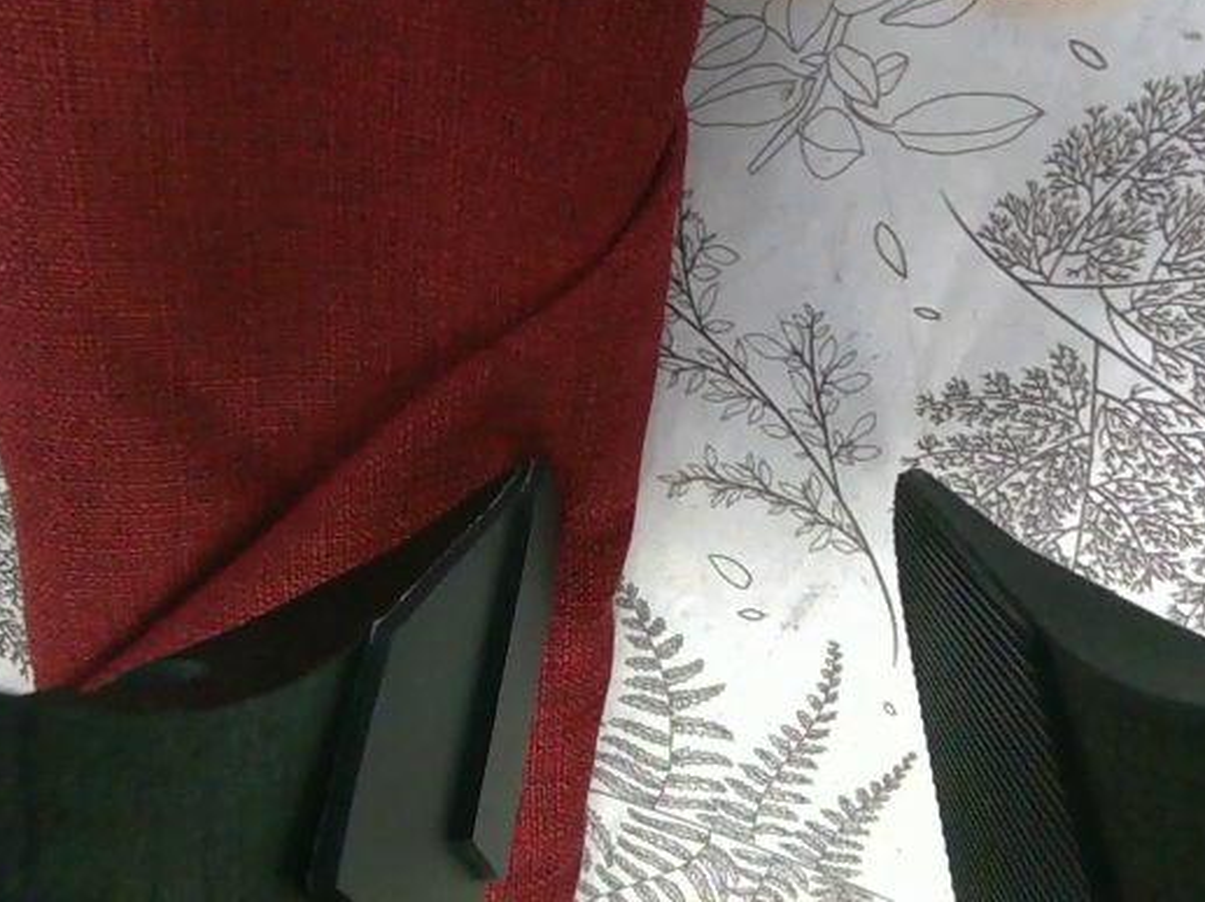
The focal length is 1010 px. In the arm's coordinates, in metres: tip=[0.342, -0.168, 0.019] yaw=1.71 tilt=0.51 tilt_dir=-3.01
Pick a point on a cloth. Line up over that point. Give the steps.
Cloth: pixel (311, 10)
Where the gripper would land: (718, 452)
Error right in the picture ~ -0.051 m
Error up in the picture ~ 0.067 m
Picture right, in the arm's axes = (cos(yaw), sin(yaw)) = (cos(1.71), sin(1.71)) = (-0.139, 0.990)
Picture up, in the arm's axes = (-sin(yaw), cos(yaw)) = (-0.990, -0.139)
Move = error right * picture right + error up * picture up = -0.051 * (-0.139, 0.990) + 0.067 * (-0.990, -0.139) = (-0.059, -0.060) m
New position = tip + move = (0.342, -0.168) + (-0.059, -0.060) = (0.283, -0.228) m
Distance to move = sqrt((-0.059)**2 + (-0.060)**2) = 0.084 m
Already lined up (within 0.02 m)? 0.084 >= 0.02, so no
